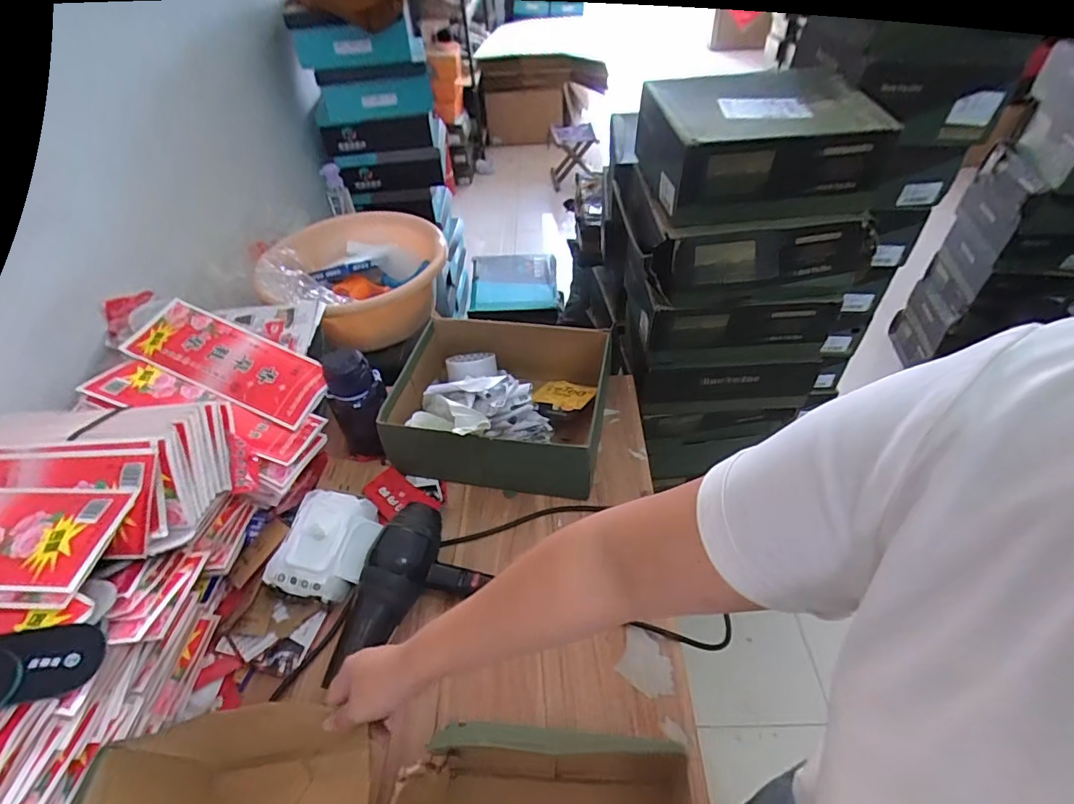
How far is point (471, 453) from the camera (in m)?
0.815
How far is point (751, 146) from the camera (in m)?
0.805
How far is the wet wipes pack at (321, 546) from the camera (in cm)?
73.3
